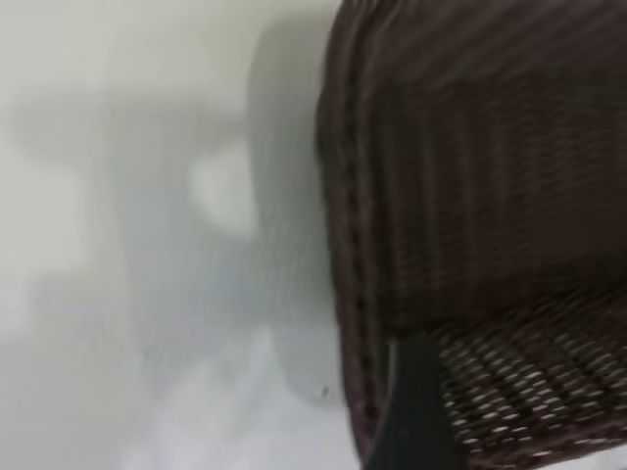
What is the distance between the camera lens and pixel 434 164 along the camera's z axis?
329 mm

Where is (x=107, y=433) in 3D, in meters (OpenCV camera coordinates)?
(-0.107, 0.096, 0.304)

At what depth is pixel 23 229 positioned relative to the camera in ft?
0.920

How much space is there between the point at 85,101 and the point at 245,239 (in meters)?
0.101

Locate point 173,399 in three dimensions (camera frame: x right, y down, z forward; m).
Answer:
(-0.076, 0.081, 0.313)

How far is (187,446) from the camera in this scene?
1.042 feet

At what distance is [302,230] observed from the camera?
1.069 feet

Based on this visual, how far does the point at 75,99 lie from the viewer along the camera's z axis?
28.0cm

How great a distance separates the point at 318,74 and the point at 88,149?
0.122 meters

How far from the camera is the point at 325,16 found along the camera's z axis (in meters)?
0.315

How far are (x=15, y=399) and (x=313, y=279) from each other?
15.7 cm

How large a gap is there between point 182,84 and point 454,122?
145 mm

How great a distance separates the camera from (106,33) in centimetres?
28.0

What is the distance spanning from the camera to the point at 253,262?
319 mm

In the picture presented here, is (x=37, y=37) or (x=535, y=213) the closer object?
(x=37, y=37)

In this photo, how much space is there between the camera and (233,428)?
325 millimetres

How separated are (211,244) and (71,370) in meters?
0.091

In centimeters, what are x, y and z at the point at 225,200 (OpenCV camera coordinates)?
(-4.9, -2.2, 31.0)

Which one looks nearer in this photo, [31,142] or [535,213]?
[31,142]

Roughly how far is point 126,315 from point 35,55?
12.8 cm
